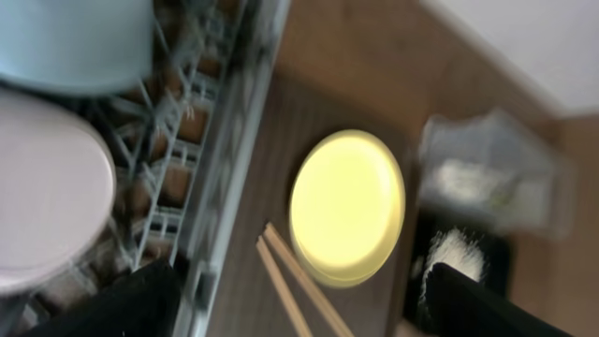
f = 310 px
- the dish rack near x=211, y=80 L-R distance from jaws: 3 in to the left
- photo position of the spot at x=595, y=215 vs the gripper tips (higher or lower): higher
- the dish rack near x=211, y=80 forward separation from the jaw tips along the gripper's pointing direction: 9 in
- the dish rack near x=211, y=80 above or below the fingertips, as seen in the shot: above
